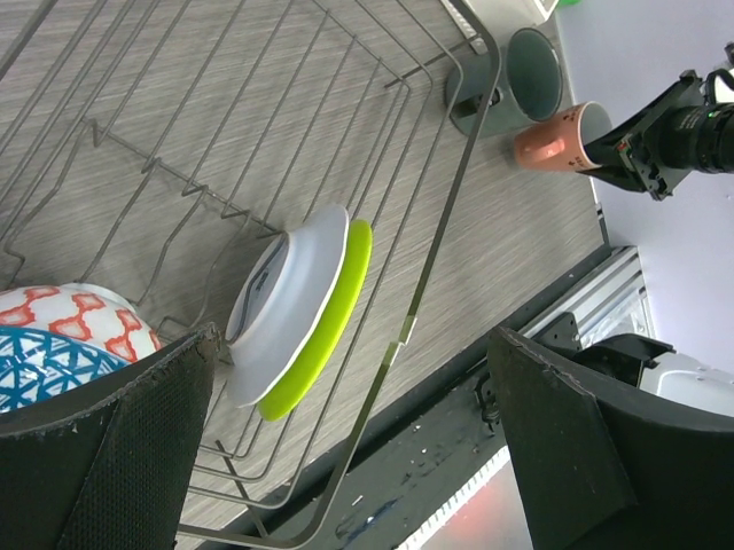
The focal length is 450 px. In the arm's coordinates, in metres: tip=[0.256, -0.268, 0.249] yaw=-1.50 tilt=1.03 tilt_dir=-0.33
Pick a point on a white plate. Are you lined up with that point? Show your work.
White plate: pixel (291, 291)
Where the gripper would land, going straight down: (192, 309)
Offset right in the image: about 0.028 m
Offset up in the image: about 0.013 m
Image right, in the arm's axes = (cos(yaw), sin(yaw)) = (cos(-1.50), sin(-1.50)) = (0.071, -0.997)
Image up, in the arm's axes = (-sin(yaw), cos(yaw)) = (0.997, 0.071)
Move = offset right * image right + offset up * image up = 0.028 * (0.071, -0.997) + 0.013 * (0.997, 0.071) = (0.015, -0.027) m
Target = tip + move = (0.256, -0.268) + (0.015, -0.027) = (0.271, -0.295) m
Distance to move = sqrt(0.015^2 + (-0.027)^2) = 0.031 m
Lined up (within 0.02 m)? 0.031 >= 0.02, so no
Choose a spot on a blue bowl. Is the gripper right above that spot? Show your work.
Blue bowl: pixel (44, 363)
Where the gripper would land, going straight down: (192, 309)
Offset right in the image: about -0.088 m
Offset up in the image: about -0.017 m
Image right, in the arm's axes = (cos(yaw), sin(yaw)) = (cos(-1.50), sin(-1.50)) = (0.071, -0.997)
Image up, in the arm's axes = (-sin(yaw), cos(yaw)) = (0.997, 0.071)
Move = offset right * image right + offset up * image up = -0.088 * (0.071, -0.997) + (-0.017) * (0.997, 0.071) = (-0.023, 0.087) m
Target = tip + move = (0.256, -0.268) + (-0.023, 0.087) = (0.233, -0.181) m
Distance to move = sqrt((-0.023)^2 + 0.087^2) = 0.090 m
Lined up (within 0.02 m)? 0.090 >= 0.02, so no
